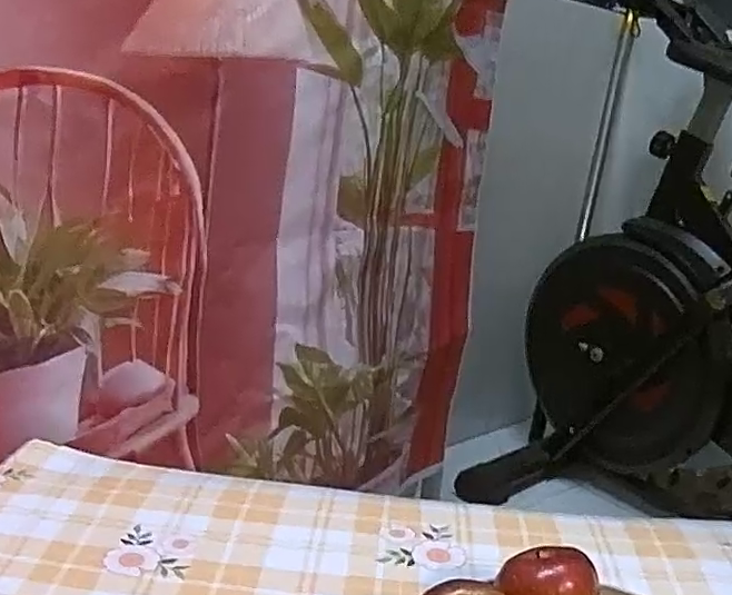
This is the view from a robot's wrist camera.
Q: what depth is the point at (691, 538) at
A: 597 millimeters
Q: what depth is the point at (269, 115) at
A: 859 millimeters
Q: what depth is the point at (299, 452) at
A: 1030 millimeters
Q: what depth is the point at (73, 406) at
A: 745 millimeters
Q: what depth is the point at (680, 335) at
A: 1424 millimeters
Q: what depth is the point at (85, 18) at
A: 657 millimeters
